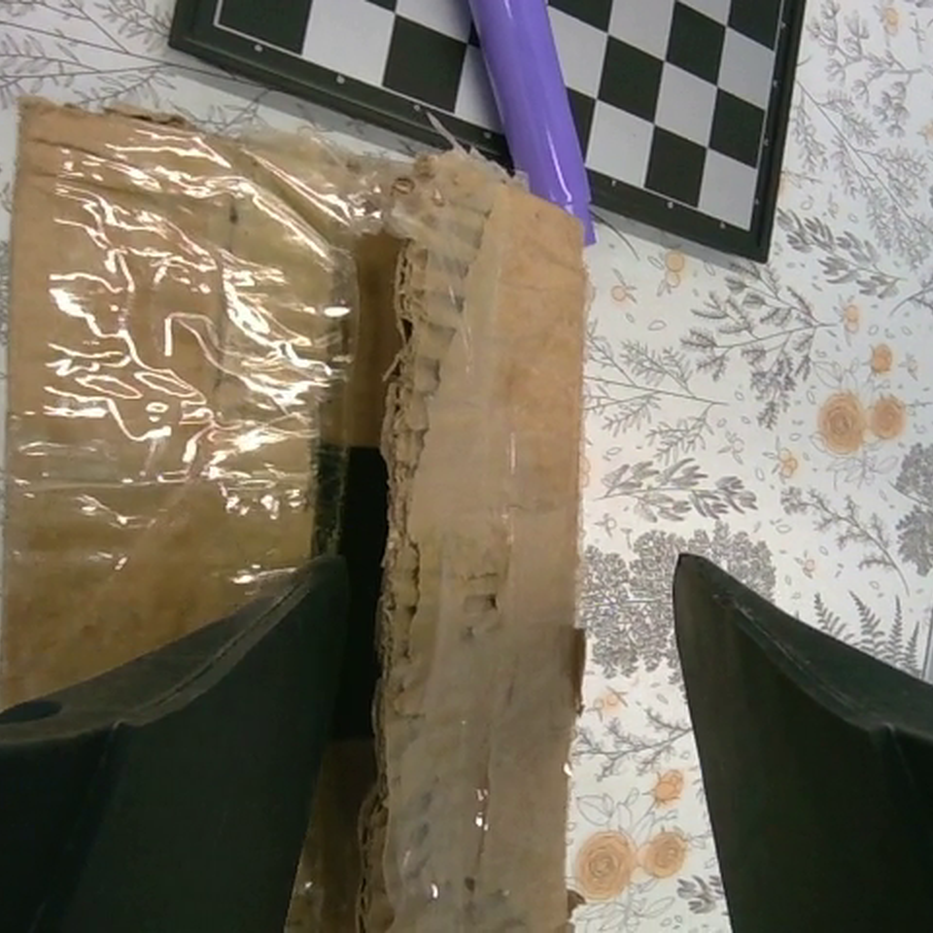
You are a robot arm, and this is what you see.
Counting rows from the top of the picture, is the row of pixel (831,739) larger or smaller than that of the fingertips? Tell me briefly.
The row number is larger for pixel (831,739).
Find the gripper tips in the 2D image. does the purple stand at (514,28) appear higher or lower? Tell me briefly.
The purple stand at (514,28) is higher in the 2D image.
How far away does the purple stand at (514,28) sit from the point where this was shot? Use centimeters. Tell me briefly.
33.4 cm, roughly.
